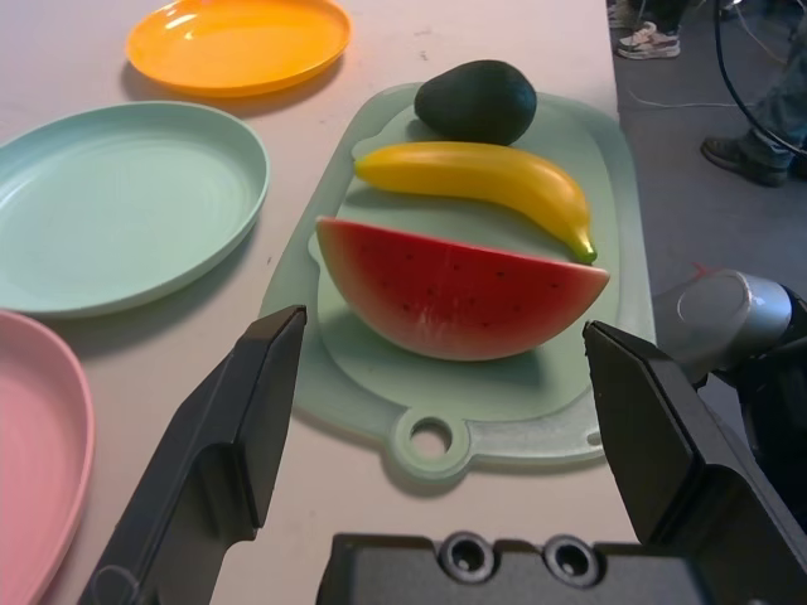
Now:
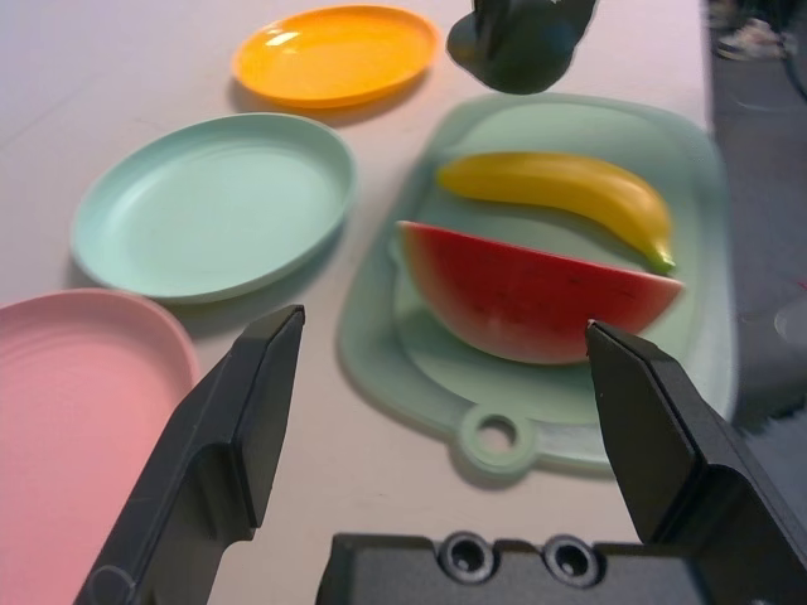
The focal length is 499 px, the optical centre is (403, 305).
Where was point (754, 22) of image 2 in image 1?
[649, 25]
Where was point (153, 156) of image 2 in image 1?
[30, 150]
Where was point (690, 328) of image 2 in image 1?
[614, 315]
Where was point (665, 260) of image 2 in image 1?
[589, 249]
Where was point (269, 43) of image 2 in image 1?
[167, 26]
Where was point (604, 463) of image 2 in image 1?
[541, 459]
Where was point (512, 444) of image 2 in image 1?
[448, 447]
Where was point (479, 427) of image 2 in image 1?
[413, 432]
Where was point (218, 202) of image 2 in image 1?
[113, 200]
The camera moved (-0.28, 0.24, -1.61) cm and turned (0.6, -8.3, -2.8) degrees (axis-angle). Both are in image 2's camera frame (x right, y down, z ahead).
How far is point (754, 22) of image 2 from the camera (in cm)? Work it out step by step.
Same point in image 1: (649, 25)
Lens distortion: small
With the camera's turn undone = (649, 25) rotated by (-0.6, 8.3, 2.8) degrees = (760, 22)
Disparity in x = 760 − 754 = 6 px, too small to triangulate
Depth ≈ 216.1 cm
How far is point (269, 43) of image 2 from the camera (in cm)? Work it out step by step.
Same point in image 1: (167, 26)
Lens distortion: small
With the camera's turn undone = (167, 26) rotated by (-0.6, 8.3, 2.8) degrees = (264, 38)
Disparity in x = 264 − 269 = -5 px, too small to triangulate
Depth ≈ 54.6 cm
